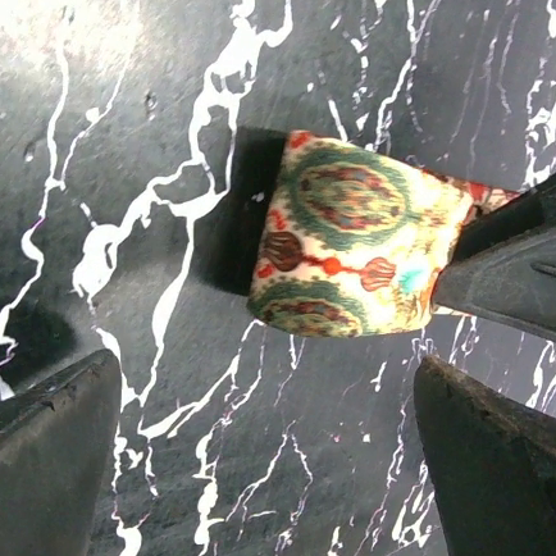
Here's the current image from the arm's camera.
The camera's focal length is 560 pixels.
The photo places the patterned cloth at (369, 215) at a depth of 16.3 cm.
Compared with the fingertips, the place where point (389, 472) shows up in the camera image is lower.
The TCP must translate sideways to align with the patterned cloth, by 3.0 cm to the right.
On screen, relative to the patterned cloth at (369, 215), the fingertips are lower.
